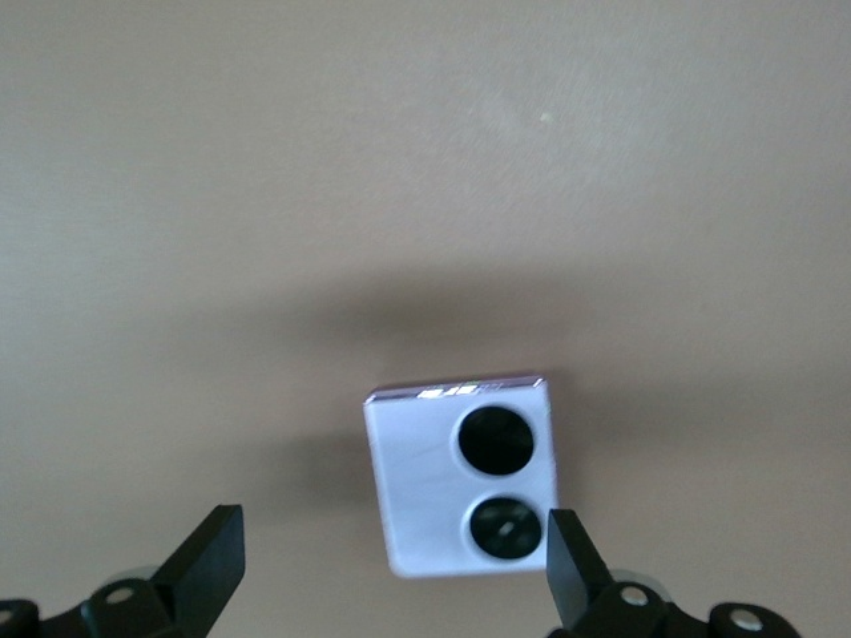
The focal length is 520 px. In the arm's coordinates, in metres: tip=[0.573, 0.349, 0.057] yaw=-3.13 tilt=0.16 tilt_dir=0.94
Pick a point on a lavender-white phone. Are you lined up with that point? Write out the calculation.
Lavender-white phone: pixel (460, 473)
Where the gripper would land: (415, 451)
Gap right in the picture ~ 0.018 m
Gap up in the picture ~ -0.009 m
Picture right, in the arm's axes = (cos(yaw), sin(yaw)) = (cos(-3.13), sin(-3.13)) = (-1.000, -0.012)
Picture up, in the arm's axes = (-sin(yaw), cos(yaw)) = (0.012, -1.000)
Move = gap right * picture right + gap up * picture up = 0.018 * (-1.000, -0.012) + (-0.009) * (0.012, -1.000) = (-0.018, 0.009) m
Target = tip + move = (0.573, 0.349) + (-0.018, 0.009) = (0.555, 0.358) m
Distance to move = sqrt((-0.018)**2 + 0.009**2) = 0.02012 m
Lined up (within 0.02 m)? 0.02012 >= 0.02, so no
